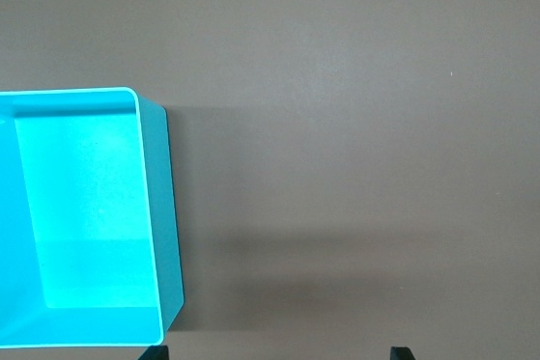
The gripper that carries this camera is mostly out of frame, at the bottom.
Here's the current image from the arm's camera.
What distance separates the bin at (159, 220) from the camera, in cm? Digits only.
48.9
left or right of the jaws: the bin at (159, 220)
left
